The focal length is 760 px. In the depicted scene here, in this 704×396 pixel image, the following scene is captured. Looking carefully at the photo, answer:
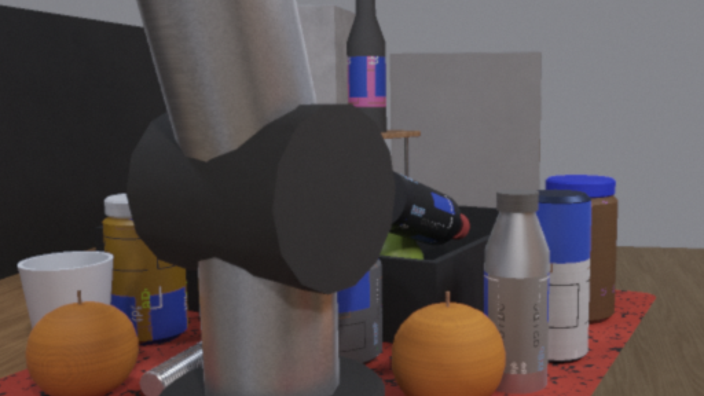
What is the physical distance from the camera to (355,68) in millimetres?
1164

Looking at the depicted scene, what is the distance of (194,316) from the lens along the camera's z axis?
75.7 cm

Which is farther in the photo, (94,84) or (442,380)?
(94,84)

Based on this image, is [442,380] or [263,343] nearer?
[263,343]

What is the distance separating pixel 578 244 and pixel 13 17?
0.80 meters

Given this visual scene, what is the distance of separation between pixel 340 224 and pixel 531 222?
6.60 inches

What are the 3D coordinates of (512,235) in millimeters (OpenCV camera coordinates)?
(112, 27, 527)

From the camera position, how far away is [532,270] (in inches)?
20.63

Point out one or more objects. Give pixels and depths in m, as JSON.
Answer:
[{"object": "bottle", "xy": [367, 57], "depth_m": 1.157}, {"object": "can", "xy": [567, 271], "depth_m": 0.576}]

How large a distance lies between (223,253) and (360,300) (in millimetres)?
188

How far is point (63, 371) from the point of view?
1.735 feet

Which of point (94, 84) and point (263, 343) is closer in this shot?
point (263, 343)

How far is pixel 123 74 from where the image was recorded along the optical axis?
1.28m

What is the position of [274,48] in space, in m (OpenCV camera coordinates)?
(-0.040, -0.077, 0.403)

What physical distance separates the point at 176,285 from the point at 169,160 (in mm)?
269

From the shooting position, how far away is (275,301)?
1.407 feet

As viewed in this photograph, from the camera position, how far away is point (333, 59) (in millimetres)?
2091

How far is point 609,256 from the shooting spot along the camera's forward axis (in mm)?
680
